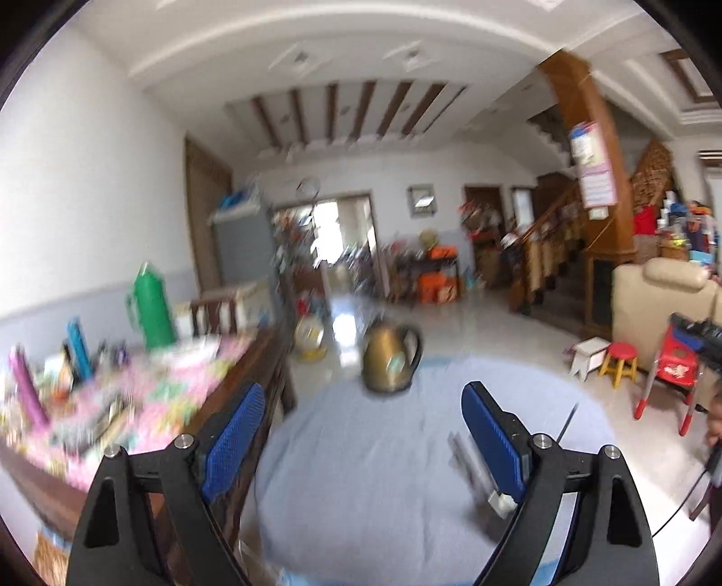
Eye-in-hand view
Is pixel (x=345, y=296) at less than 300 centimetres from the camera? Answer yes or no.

No.

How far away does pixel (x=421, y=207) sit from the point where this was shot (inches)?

Pixel (x=421, y=207) sits about 187.3 inches away.

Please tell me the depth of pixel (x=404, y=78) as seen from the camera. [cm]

Roughly 204.1 centimetres.

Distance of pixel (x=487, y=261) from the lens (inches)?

Somewhere near 187.0 inches.

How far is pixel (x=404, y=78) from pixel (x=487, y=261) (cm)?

362.1 centimetres

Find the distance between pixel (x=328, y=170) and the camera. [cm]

Estimated at 440.6 centimetres.

